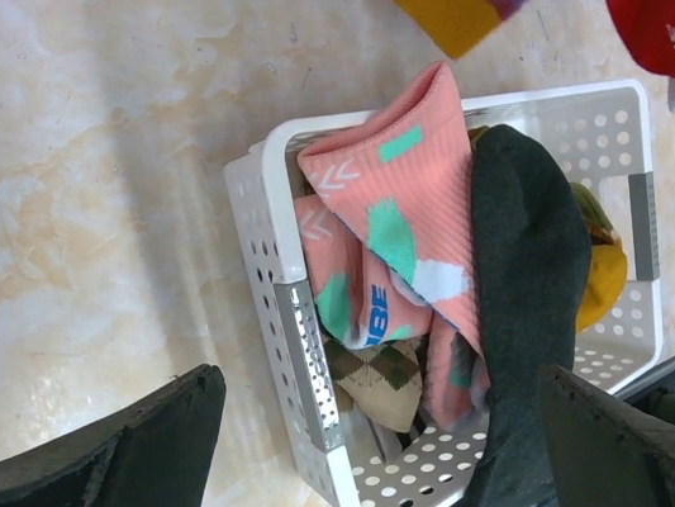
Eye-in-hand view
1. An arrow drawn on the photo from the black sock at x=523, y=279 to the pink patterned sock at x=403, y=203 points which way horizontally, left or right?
left
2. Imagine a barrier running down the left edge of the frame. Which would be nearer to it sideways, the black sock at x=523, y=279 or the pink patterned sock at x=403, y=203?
the pink patterned sock
